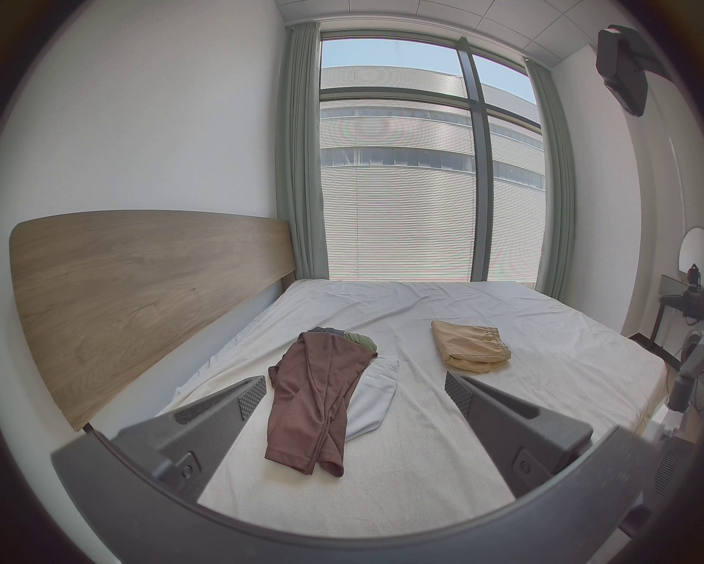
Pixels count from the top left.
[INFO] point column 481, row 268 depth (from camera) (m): 1.474
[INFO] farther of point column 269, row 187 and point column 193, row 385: point column 269, row 187
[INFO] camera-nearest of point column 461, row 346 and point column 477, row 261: point column 461, row 346
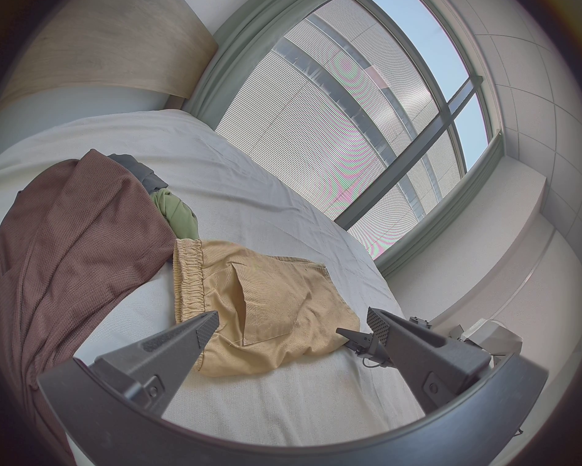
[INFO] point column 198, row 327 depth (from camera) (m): 0.067
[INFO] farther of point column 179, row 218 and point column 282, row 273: point column 282, row 273
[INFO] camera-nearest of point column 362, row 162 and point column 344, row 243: point column 344, row 243
